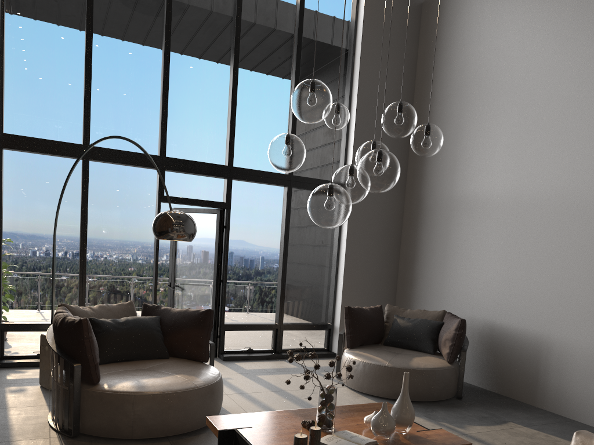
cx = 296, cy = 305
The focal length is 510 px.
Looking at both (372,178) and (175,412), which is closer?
(372,178)

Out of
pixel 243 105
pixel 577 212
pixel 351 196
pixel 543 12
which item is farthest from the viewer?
pixel 243 105

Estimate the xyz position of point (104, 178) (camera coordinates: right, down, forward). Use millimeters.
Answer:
(-2269, -1495, 5973)

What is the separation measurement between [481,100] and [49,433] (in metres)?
5.93

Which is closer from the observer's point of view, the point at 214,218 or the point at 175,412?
the point at 175,412

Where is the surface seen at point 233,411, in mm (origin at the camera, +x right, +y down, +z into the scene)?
(-576, 963, 4607)

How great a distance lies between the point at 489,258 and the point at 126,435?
4.53m

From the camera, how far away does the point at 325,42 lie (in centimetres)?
699

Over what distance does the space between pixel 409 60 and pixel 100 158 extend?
14.9 ft

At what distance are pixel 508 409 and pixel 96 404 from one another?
13.1 feet

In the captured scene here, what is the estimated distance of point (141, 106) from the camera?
19.9 feet

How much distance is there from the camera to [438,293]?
6874 mm

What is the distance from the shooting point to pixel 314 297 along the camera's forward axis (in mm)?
7393

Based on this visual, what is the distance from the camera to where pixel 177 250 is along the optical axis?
7035 mm

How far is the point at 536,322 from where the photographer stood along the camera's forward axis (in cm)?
549

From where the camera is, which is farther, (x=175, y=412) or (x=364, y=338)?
(x=364, y=338)

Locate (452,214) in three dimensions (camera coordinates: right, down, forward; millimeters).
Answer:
(2036, -1187, 6661)

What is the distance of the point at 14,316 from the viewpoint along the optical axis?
5.74m

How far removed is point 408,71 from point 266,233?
10.3 feet

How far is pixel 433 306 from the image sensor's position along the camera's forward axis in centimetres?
696

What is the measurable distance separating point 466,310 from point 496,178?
1.63 m

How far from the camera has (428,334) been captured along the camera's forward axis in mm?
5911

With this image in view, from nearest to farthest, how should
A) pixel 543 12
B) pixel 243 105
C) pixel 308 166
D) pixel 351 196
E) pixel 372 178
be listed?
pixel 372 178, pixel 351 196, pixel 543 12, pixel 243 105, pixel 308 166
